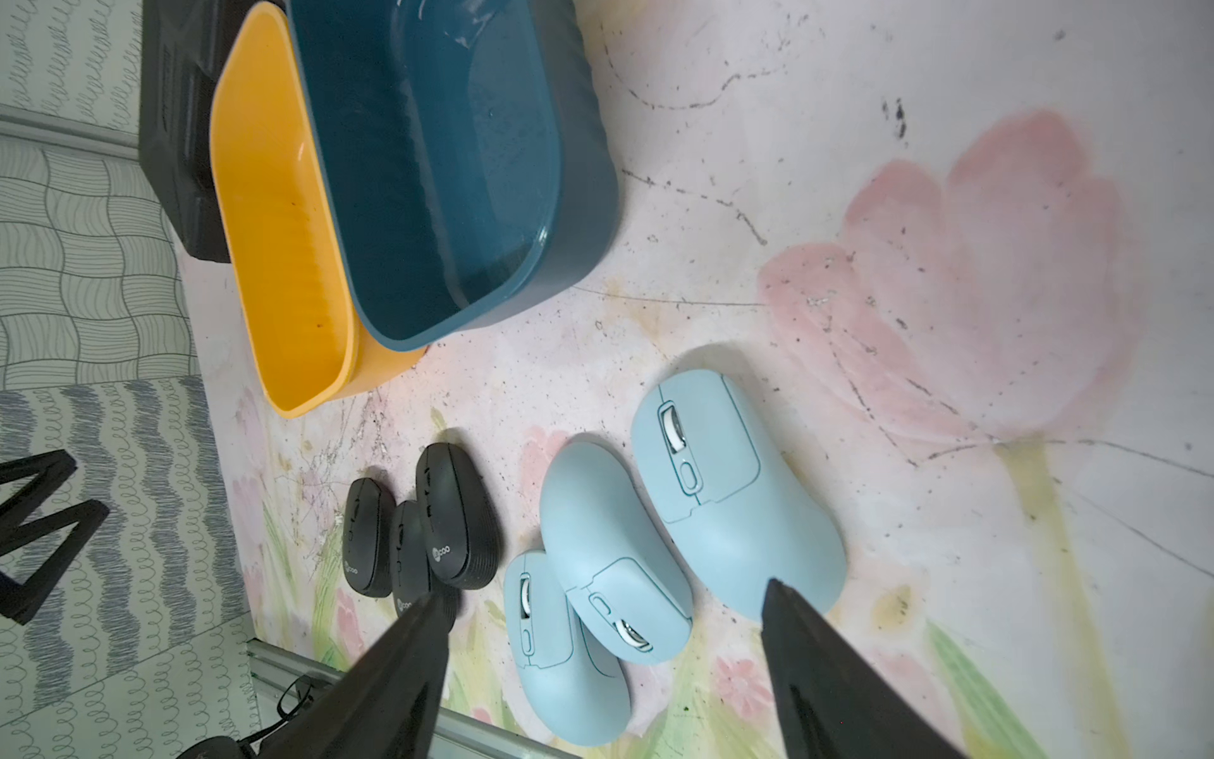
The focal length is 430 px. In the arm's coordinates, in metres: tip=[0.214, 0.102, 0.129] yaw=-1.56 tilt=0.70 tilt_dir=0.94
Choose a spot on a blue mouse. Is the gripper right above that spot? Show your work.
Blue mouse: at (748, 528)
Going straight down, the gripper lands at: (726, 502)
Gap right in the image ≈ 0.009 m
Gap up in the image ≈ -0.009 m
Image right, in the arm's axes = (cos(yaw), sin(yaw)) = (cos(-1.56), sin(-1.56)) = (0.011, -1.000)
Image up, in the arm's axes = (-sin(yaw), cos(yaw)) = (1.000, 0.011)
Move = gap right * image right + gap up * image up = 0.009 * (0.011, -1.000) + (-0.009) * (1.000, 0.011) = (-0.009, -0.009) m
Target = tip + move = (0.214, 0.102) + (-0.009, -0.009) = (0.205, 0.093) m
Length of the move = sqrt((-0.009)^2 + (-0.009)^2) = 0.013 m
Lined up (within 0.02 m)? 0.013 < 0.02, so yes
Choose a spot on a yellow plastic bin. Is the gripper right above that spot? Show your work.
Yellow plastic bin: at (318, 354)
Going straight down, the gripper lands at: (726, 502)
Gap right in the image ≈ -0.355 m
Gap up in the image ≈ 0.048 m
Image right, in the arm's axes = (cos(yaw), sin(yaw)) = (cos(-1.56), sin(-1.56)) = (0.011, -1.000)
Image up, in the arm's axes = (-sin(yaw), cos(yaw)) = (1.000, 0.011)
Move = gap right * image right + gap up * image up = -0.355 * (0.011, -1.000) + 0.048 * (1.000, 0.011) = (0.044, 0.356) m
Target = tip + move = (0.214, 0.102) + (0.044, 0.356) = (0.258, 0.458) m
Length of the move = sqrt(0.044^2 + 0.356^2) = 0.359 m
Lined up (within 0.02 m)? 0.359 >= 0.02, so no
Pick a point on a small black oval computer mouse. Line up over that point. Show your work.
Small black oval computer mouse: at (415, 580)
Going straight down, the gripper lands at: (726, 502)
Gap right in the image ≈ -0.232 m
Gap up in the image ≈ -0.105 m
Image right, in the arm's axes = (cos(yaw), sin(yaw)) = (cos(-1.56), sin(-1.56)) = (0.011, -1.000)
Image up, in the arm's axes = (-sin(yaw), cos(yaw)) = (1.000, 0.011)
Move = gap right * image right + gap up * image up = -0.232 * (0.011, -1.000) + (-0.105) * (1.000, 0.011) = (-0.108, 0.231) m
Target = tip + move = (0.214, 0.102) + (-0.108, 0.231) = (0.106, 0.333) m
Length of the move = sqrt((-0.108)^2 + 0.231^2) = 0.255 m
Lined up before the move (within 0.02 m)? 0.255 >= 0.02, so no
